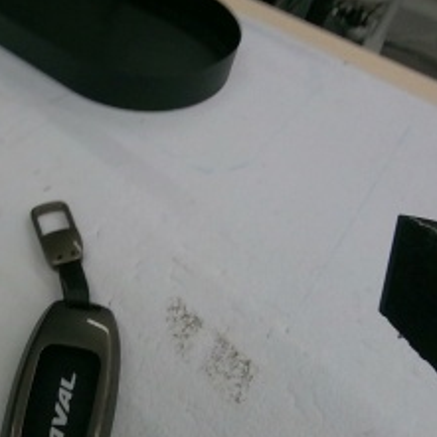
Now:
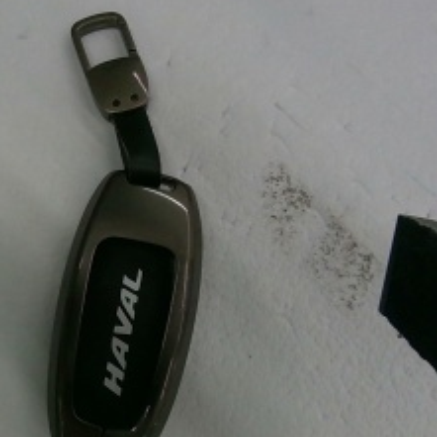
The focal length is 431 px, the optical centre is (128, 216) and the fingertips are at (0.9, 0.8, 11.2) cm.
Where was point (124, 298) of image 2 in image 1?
[61, 395]
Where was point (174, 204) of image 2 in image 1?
[100, 321]
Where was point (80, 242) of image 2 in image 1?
[28, 350]
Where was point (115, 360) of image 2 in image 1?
out of view
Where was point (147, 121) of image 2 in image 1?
[81, 270]
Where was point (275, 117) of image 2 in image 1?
[173, 267]
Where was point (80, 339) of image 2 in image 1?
[24, 429]
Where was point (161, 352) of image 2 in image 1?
[88, 434]
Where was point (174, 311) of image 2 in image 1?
[99, 400]
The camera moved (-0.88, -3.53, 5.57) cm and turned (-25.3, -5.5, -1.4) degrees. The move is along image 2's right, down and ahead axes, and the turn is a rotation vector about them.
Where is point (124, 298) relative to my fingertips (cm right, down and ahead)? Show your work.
In image 1: (61, 395)
Lens distortion: small
With the camera's turn undone = (61, 395) rotated by (25.3, 5.5, 1.4) degrees = (105, 193)
Shift in y = 193 - 298 = -105 px
Pixels from centre = 193 - 216 = -23 px
Depth = (focal length * move down - pixels from centre * move ahead) / shift = (431 * (-3.53) - (-23) * 5.57) / (-105) = (-1521.43 - (-128.11)) / (-105) = -1393.32 / (-105) = 13.3 cm
Right of the camera = (x - centre x) * depth / focal length = (124 - 128) * 13.3 / 431 = -0.1 cm
Down from the camera = (y - centre y) * depth / focal length = (298 - 216) * 13.3 / 431 = 2.5 cm
Offset = (right, down, depth) - fingertips = (-0.1, 2.5, 13.3) - (0.9, 0.8, 11.2) = (-1.0, 1.7, 2.1) cm
Would the fingertips close on that exact spot? no
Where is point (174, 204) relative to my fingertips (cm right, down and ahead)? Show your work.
In image 1: (100, 321)
Lens distortion: small
With the camera's turn undone = (100, 321) rotated by (25.3, 5.5, 1.4) degrees = (142, 127)
Shift in y = 127 - 204 = -77 px
Pixels from centre = 127 - 216 = -89 px
Depth = (focal length * move down - pixels from centre * move ahead) / shift = (431 * (-3.53) - (-89) * 5.57) / (-77) = (-1521.43 - (-495.73)) / (-77) = -1025.7 / (-77) = 13.3 cm
Right of the camera = (x - centre x) * depth / focal length = (174 - 128) * 13.3 / 431 = 1.4 cm
Down from the camera = (y - centre y) * depth / focal length = (204 - 216) * 13.3 / 431 = -0.4 cm
Offset = (right, down, depth) - fingertips = (1.4, -0.4, 13.3) - (0.9, 0.8, 11.2) = (0.5, -1.2, 2.1) cm
Would the fingertips close on that exact spot? no
